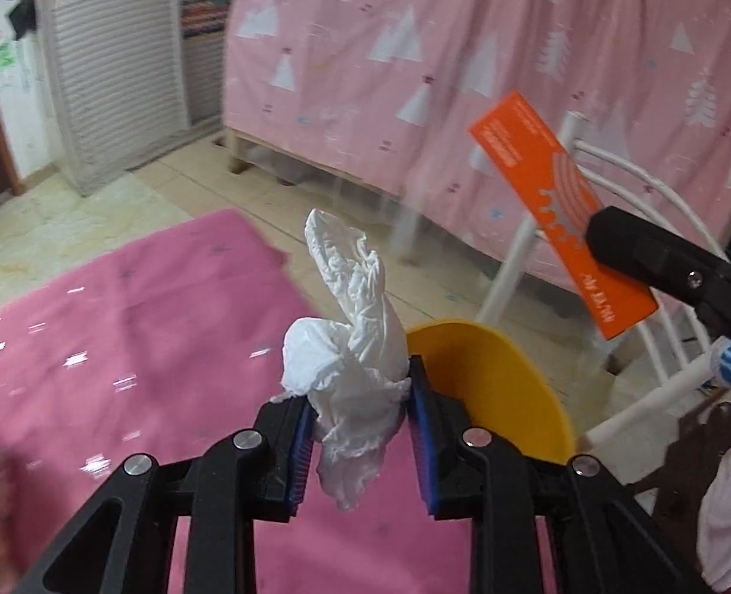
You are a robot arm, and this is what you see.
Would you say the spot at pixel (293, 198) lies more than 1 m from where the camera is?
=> Yes
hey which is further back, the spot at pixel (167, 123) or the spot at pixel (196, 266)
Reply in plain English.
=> Farther: the spot at pixel (167, 123)
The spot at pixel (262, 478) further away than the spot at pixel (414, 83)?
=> No
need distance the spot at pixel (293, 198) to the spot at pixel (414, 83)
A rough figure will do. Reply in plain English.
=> Best guess: 0.78 m.
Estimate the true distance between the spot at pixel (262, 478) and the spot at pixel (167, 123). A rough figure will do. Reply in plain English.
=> Looks like 2.20 m.
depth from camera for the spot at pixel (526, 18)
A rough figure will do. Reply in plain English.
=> I'd say 0.73 m.
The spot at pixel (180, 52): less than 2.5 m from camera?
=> Yes
